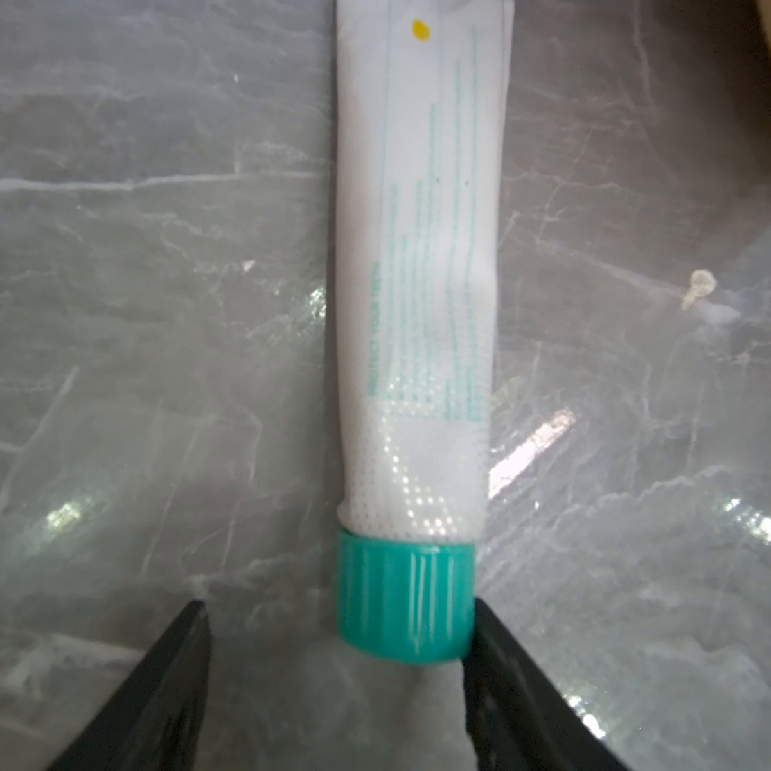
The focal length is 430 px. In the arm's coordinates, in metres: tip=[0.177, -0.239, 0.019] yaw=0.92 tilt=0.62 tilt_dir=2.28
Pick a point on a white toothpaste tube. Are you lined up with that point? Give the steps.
White toothpaste tube: pixel (422, 68)
Where the gripper would land, going straight down: (338, 611)
Offset right in the image: about 0.019 m
Offset up in the image: about 0.122 m
Image right, in the arm's axes = (cos(yaw), sin(yaw)) = (cos(0.92), sin(0.92)) = (0.606, 0.796)
Image up, in the arm's axes = (-sin(yaw), cos(yaw)) = (-0.796, 0.606)
Move = offset right * image right + offset up * image up = 0.019 * (0.606, 0.796) + 0.122 * (-0.796, 0.606) = (-0.086, 0.089) m
Target = tip + move = (0.177, -0.239) + (-0.086, 0.089) = (0.091, -0.150) m
Distance to move = sqrt((-0.086)^2 + 0.089^2) = 0.124 m
Lined up (within 0.02 m)? 0.124 >= 0.02, so no
